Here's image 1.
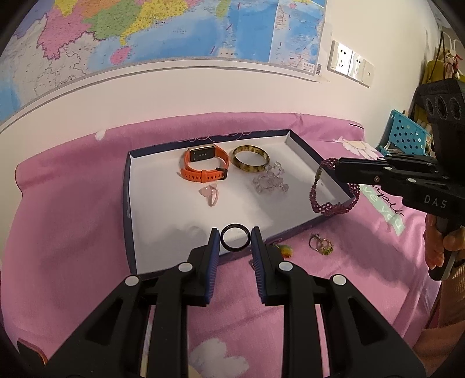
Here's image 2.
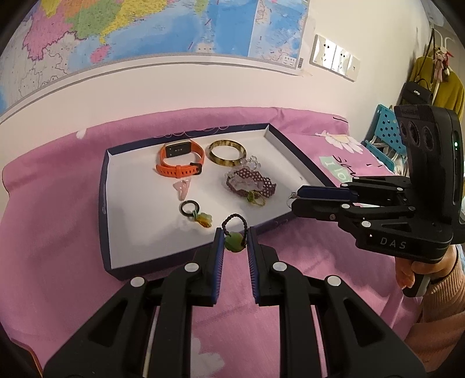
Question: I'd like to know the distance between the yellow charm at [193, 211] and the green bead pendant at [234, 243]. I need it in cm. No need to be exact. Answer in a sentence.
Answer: The direct distance between the yellow charm at [193, 211] and the green bead pendant at [234, 243] works out to 8 cm.

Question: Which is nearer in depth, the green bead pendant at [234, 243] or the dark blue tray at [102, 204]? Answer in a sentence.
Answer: Depth-wise, of the green bead pendant at [234, 243] and the dark blue tray at [102, 204], the nearer is the green bead pendant.

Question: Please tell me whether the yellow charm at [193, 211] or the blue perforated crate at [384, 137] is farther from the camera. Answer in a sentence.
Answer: Of the yellow charm at [193, 211] and the blue perforated crate at [384, 137], the more remote from the camera is the blue perforated crate.

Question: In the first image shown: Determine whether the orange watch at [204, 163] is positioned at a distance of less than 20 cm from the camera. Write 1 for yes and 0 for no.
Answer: 0

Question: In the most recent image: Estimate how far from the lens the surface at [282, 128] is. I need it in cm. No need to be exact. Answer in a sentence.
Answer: The depth at the surface at [282, 128] is 42 cm.

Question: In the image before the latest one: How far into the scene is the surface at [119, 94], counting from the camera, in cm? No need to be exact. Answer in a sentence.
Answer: The surface at [119, 94] is at a depth of 23 cm.

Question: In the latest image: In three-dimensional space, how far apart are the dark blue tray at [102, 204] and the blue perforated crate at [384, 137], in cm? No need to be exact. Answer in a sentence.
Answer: The distance separating the dark blue tray at [102, 204] and the blue perforated crate at [384, 137] is roughly 105 cm.

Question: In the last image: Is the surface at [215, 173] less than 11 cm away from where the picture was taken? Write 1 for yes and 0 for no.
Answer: 0

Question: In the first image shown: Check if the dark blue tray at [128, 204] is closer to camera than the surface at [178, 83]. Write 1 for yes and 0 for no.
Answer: 1

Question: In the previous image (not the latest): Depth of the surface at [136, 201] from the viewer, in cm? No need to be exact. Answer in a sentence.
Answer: Along the camera's viewing axis, the surface at [136, 201] is 20 cm out.

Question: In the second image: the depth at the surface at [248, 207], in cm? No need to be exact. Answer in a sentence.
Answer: Seen from the camera, the surface at [248, 207] lies at a depth of 22 cm.

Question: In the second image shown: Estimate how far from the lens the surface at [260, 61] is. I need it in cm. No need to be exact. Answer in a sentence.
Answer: The camera sees the surface at [260, 61] at a depth of 30 cm.

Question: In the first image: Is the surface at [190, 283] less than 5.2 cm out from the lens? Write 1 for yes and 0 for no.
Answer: 0

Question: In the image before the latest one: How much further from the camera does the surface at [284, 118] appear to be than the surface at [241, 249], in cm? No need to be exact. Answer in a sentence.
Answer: The extra depth of the surface at [284, 118] over the surface at [241, 249] is 25 cm.

